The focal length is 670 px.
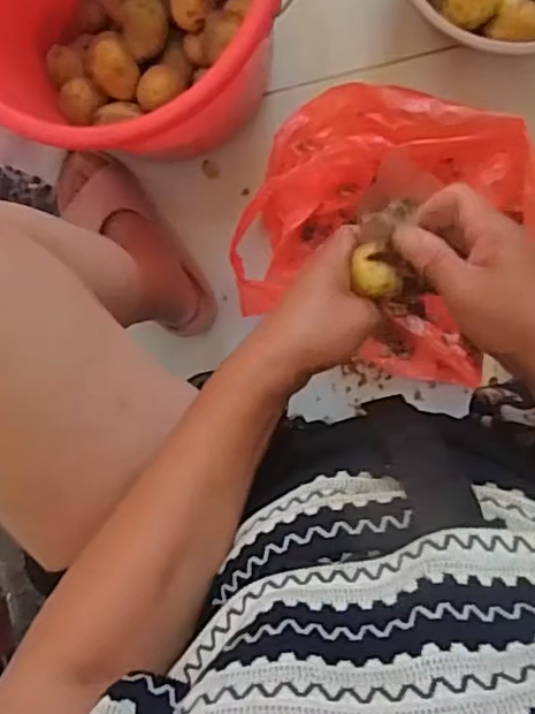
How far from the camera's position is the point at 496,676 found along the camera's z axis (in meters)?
0.242

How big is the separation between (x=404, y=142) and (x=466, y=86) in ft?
0.372

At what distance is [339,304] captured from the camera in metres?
0.419

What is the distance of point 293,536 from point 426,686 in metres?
0.122

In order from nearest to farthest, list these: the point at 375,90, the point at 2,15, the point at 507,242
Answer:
1. the point at 507,242
2. the point at 2,15
3. the point at 375,90

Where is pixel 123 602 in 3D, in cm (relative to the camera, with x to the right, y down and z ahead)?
(-7.5, 12.8, 34.4)

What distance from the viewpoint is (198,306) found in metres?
0.749

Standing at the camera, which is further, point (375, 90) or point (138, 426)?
point (375, 90)

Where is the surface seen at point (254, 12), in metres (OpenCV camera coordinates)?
(-0.010, -0.254, 0.506)

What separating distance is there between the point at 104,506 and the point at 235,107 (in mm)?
474

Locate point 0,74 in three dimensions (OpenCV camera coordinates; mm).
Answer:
(-242, -255, 610)

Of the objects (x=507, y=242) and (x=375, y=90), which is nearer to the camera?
(x=507, y=242)

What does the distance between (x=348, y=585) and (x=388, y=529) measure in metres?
0.044

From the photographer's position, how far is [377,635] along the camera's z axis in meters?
0.274

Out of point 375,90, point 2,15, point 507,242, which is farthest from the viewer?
point 375,90

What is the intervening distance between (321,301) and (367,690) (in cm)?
23.6

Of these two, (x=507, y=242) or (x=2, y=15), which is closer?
(x=507, y=242)

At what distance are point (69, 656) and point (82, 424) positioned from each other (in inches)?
4.65

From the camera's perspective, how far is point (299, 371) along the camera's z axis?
41.1cm

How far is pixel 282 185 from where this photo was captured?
722mm

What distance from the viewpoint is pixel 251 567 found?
355 mm

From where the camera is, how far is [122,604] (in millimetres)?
343

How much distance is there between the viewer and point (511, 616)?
10.90 inches
